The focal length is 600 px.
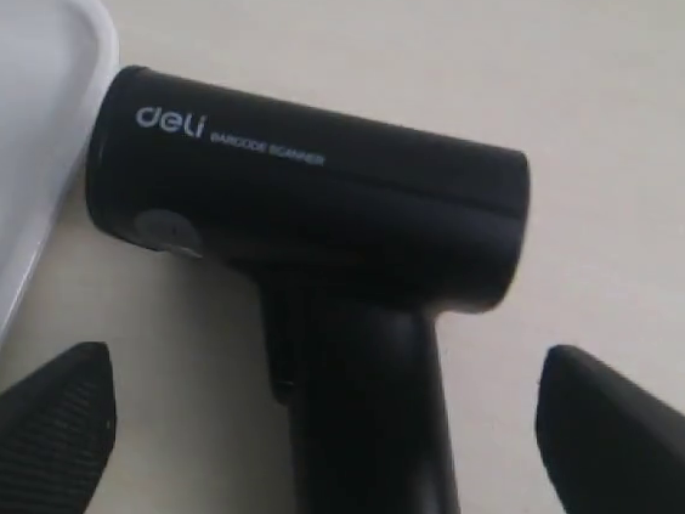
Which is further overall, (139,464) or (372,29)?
(372,29)

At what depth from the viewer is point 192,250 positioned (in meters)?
0.146

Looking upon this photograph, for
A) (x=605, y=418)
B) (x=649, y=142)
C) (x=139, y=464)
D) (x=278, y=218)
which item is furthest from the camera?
(x=649, y=142)

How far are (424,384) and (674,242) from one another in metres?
0.108

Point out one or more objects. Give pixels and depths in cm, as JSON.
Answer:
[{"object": "scanner", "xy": [313, 196], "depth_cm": 13.1}]

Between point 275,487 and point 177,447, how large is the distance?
31mm

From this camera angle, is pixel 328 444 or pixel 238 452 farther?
pixel 238 452

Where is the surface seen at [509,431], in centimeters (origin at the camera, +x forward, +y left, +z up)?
(18.2, -4.9, -5.1)

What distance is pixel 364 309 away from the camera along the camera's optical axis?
0.451 feet

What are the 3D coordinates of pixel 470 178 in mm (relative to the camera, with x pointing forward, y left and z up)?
(134, -29, 18)

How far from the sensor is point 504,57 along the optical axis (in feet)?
0.689

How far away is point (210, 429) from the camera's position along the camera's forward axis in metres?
0.181

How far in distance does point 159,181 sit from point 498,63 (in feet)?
0.436

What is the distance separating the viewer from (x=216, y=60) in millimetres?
210

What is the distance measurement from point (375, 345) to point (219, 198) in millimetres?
48

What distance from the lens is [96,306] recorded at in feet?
0.619

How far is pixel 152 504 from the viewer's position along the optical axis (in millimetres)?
176

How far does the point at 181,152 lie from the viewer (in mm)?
132
